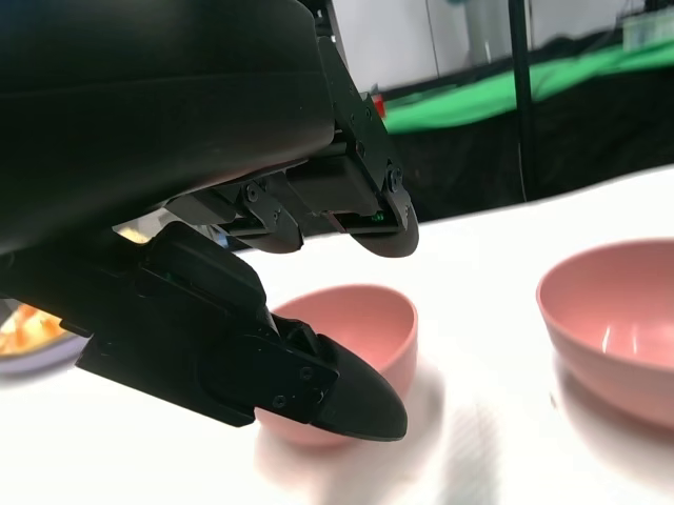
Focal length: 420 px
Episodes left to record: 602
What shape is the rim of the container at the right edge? Round
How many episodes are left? 602 episodes
Which is nearest the camera out of pixel (x=605, y=166) and pixel (x=250, y=42)? pixel (x=250, y=42)
What's the distance to pixel (x=507, y=465) from the camera position, in cm? 20
Compared with pixel (x=535, y=149), is pixel (x=388, y=181) farther from the camera? Return a boolean. False
Work out how far the white desk at (x=495, y=421) is from the camera's viewpoint. Give it in cm. 23
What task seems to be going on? Handling tableware with a gripper
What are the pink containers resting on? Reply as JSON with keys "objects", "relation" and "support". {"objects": "pink containers", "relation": "on", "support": "white table"}
